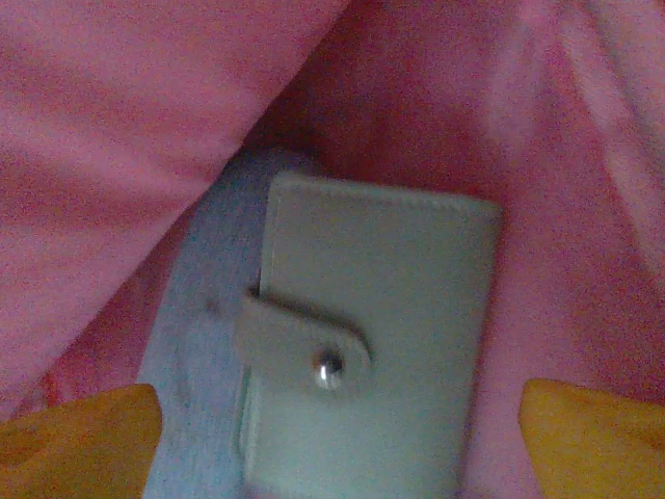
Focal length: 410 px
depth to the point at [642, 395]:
0.121 m.
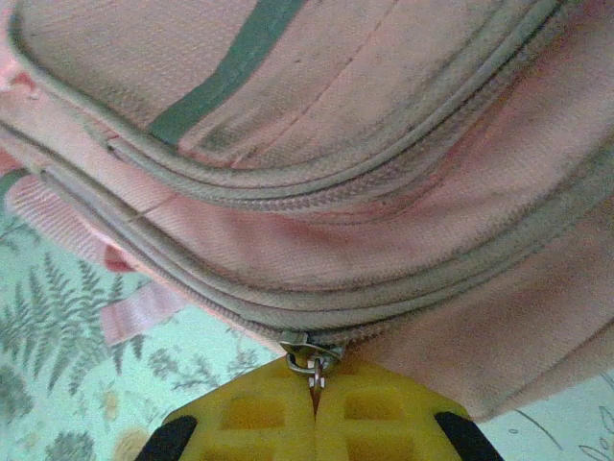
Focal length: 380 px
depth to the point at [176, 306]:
0.231 m.
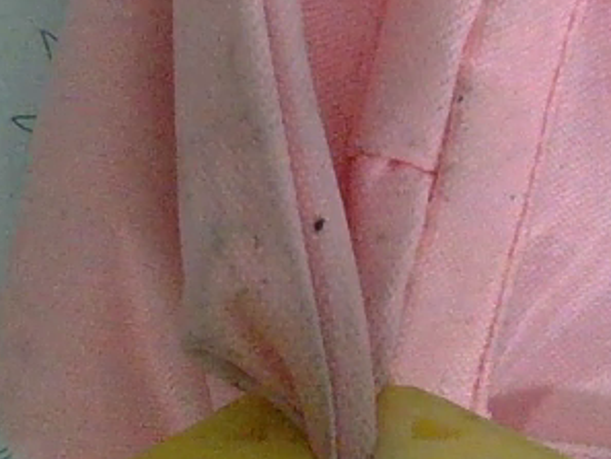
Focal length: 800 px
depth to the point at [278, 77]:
0.094 m.
